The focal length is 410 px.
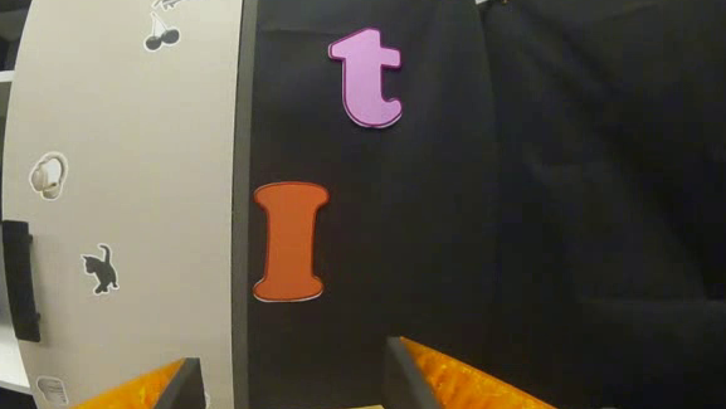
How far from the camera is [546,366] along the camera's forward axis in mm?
932

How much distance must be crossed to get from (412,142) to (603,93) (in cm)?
52.4

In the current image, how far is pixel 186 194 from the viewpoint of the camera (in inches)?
14.97

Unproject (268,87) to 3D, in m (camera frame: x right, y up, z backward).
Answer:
(-0.213, 0.309, -0.879)

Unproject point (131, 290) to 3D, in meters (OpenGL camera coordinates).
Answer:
(-0.239, -0.108, -0.365)

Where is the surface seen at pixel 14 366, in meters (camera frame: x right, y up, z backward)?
(-0.464, -0.277, -0.358)

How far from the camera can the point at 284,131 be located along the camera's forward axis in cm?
88.9

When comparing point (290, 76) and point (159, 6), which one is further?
point (290, 76)

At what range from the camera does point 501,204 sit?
108.1 centimetres

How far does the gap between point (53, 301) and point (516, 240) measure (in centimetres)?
104.1

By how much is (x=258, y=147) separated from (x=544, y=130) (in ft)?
2.435

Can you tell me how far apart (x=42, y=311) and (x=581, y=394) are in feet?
3.791

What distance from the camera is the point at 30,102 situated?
1.038 ft

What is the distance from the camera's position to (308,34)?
92.1cm

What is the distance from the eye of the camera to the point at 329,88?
0.927 m

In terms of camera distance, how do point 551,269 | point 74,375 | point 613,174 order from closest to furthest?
1. point 74,375
2. point 613,174
3. point 551,269

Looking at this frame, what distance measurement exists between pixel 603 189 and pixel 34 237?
108.9 centimetres

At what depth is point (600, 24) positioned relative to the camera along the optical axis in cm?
79.8

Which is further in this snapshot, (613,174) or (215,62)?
(613,174)

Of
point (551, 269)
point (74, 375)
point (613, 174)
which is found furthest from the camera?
point (551, 269)

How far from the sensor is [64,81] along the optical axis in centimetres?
32.8

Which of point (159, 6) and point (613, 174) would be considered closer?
point (159, 6)

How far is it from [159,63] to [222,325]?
33.1cm
